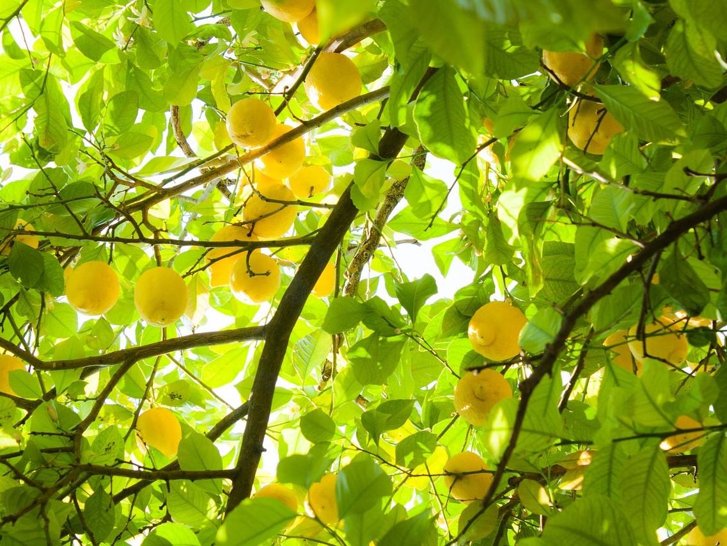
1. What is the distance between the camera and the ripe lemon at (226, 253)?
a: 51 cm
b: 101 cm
b: 101 cm
